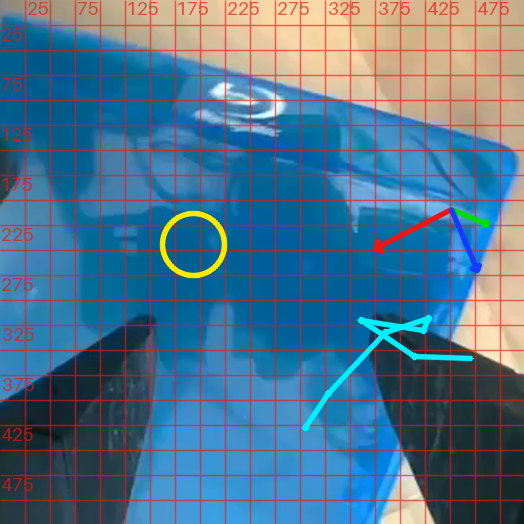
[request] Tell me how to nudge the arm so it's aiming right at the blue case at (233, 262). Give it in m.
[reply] left: 0.006 m / up: 0.010 m
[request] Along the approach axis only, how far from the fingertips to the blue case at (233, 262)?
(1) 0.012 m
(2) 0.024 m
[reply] 2
